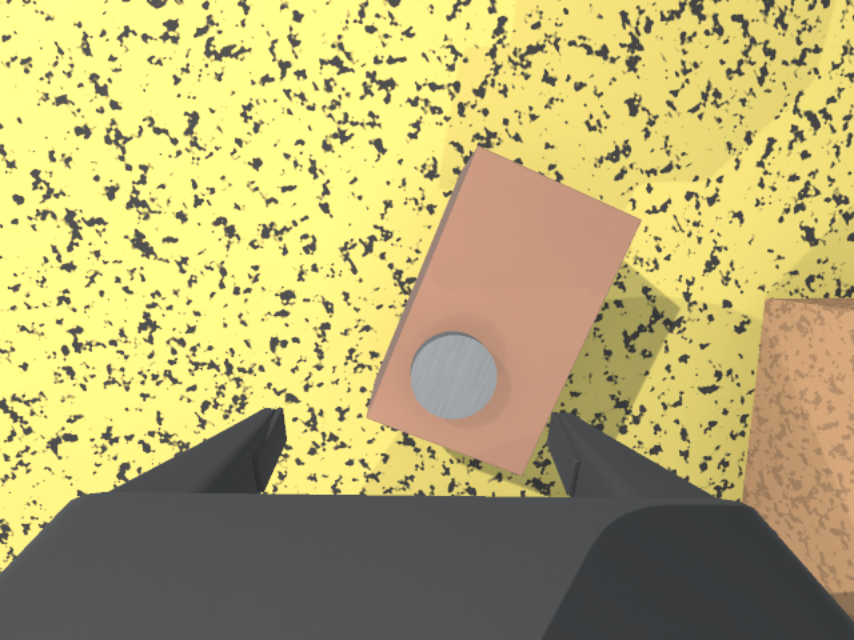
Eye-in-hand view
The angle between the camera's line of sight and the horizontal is 81°.
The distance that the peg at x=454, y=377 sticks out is 0.007 m.
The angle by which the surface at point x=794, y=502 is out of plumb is 0°.
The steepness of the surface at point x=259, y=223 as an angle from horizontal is 0°.
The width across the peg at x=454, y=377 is 0.028 m.
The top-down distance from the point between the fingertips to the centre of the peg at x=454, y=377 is 0.013 m.
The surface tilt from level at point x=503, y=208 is 0°.
